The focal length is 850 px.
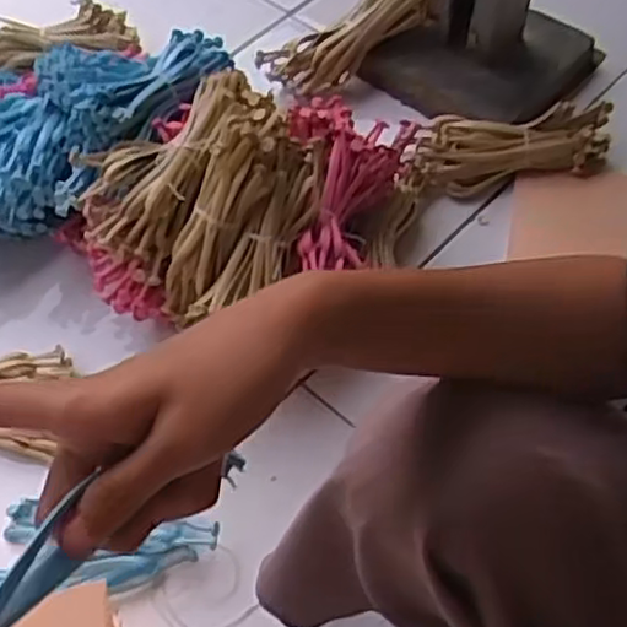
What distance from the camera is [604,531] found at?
372mm

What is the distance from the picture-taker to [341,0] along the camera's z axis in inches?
45.89

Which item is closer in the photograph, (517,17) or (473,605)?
(473,605)

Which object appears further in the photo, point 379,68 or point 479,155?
point 379,68

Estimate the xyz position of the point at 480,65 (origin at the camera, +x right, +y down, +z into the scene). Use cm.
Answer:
(19.2, -28.5, 98.3)

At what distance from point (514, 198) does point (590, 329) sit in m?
0.570

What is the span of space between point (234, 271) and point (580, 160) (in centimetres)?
40.1

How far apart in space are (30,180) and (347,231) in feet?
1.015

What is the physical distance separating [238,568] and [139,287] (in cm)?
26.4

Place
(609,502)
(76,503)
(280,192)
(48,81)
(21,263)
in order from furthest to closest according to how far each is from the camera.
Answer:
(21,263) > (48,81) > (280,192) > (609,502) > (76,503)

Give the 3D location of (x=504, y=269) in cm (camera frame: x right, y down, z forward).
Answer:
(8.4, -1.9, 37.5)

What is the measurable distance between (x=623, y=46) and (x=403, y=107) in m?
0.279

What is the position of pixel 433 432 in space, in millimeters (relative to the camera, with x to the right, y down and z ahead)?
(51, 51, 363)

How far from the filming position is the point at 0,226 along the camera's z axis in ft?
2.878

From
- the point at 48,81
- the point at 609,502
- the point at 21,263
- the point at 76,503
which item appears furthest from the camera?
the point at 21,263

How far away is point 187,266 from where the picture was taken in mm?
774

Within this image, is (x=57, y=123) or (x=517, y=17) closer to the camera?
(x=57, y=123)

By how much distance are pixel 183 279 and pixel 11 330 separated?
0.307 metres

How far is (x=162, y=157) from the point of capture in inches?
30.45

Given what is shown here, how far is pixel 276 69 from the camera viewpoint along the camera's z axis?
1000 millimetres

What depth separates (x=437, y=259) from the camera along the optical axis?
90.8 cm

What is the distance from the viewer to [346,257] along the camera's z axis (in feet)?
2.597

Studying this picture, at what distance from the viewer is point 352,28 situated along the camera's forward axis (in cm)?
98.8
